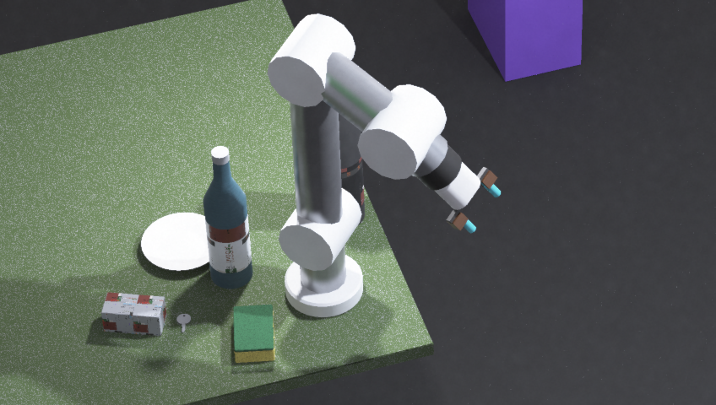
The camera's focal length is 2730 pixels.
Let me check the distance from the sponge at (253, 333) to the plate at (176, 241). In feet, please.
Answer:
1.0 ft
Estimate the distance that separates the box at (133, 314) and the bottle at (227, 226). In feet, please.
Answer:
0.7 ft
What is the depth value of the plate at (176, 241)? In feet, please.
Answer:
16.4 ft
does the camera sit more than 20 ft from the bottle at (227, 226)
Answer:
Nope
